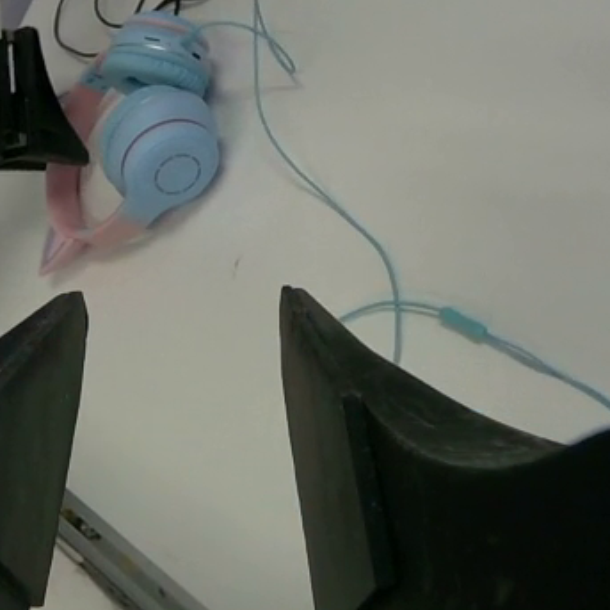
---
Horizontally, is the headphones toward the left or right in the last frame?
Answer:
left
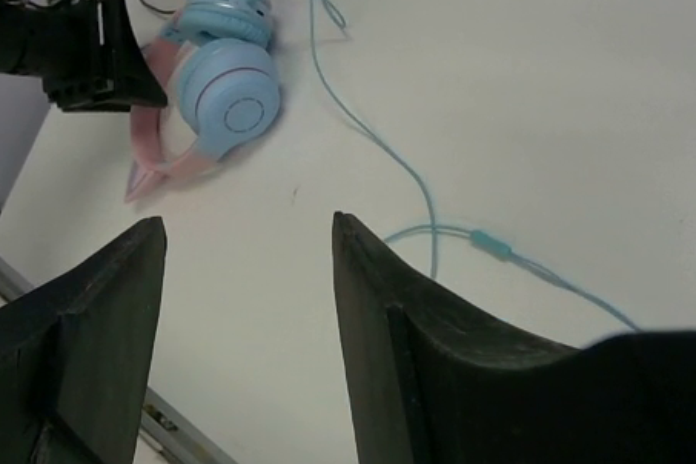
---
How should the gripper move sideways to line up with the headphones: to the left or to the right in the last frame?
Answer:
left
